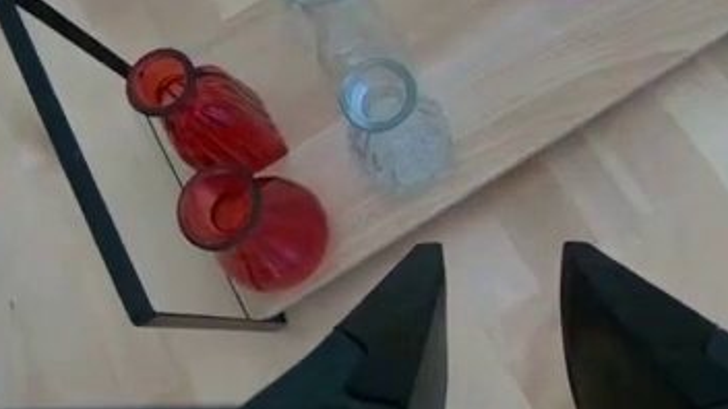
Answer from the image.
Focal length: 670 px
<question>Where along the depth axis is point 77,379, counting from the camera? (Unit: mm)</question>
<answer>488 millimeters from the camera.</answer>
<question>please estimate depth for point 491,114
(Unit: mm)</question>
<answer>It's roughly 426 millimeters from the lens.</answer>
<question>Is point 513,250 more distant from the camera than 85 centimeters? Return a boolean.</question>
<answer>False</answer>
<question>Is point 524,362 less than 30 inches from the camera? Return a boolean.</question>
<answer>True</answer>
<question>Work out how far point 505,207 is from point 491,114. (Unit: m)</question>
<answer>They're about 0.068 meters apart.</answer>
